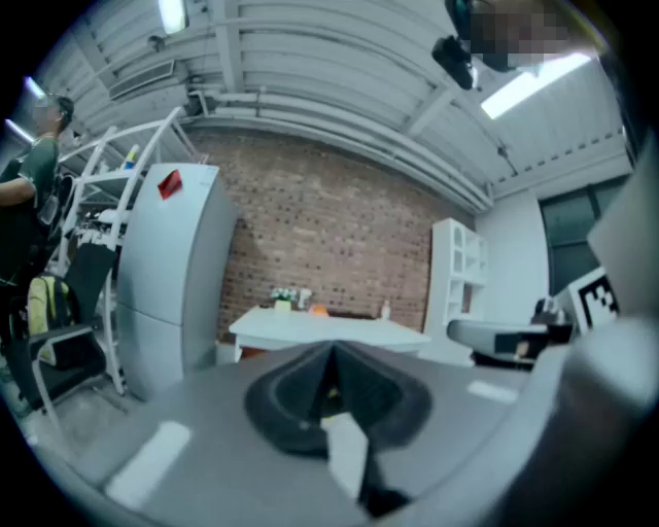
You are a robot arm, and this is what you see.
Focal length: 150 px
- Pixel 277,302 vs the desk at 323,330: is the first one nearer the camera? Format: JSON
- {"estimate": false}
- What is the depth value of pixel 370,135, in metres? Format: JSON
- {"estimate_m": 1.29}
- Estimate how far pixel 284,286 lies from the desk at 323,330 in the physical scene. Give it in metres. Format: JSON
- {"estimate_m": 0.56}
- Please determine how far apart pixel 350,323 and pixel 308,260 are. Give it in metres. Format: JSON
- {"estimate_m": 0.62}
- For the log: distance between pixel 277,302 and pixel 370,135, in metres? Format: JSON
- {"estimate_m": 1.81}
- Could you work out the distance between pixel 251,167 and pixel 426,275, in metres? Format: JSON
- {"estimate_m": 2.18}
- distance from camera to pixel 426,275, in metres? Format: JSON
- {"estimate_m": 1.65}
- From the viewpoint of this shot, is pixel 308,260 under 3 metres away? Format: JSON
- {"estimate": true}
